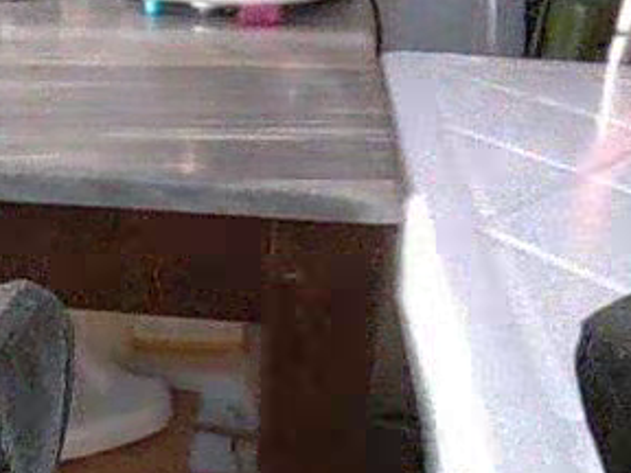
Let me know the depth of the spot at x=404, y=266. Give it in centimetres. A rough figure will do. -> 43
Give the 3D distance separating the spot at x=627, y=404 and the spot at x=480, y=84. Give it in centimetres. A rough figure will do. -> 60
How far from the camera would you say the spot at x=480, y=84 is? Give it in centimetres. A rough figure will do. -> 67
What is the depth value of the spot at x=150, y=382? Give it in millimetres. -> 974
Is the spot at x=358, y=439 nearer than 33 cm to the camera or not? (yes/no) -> No
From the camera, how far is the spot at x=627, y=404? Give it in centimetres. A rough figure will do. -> 9
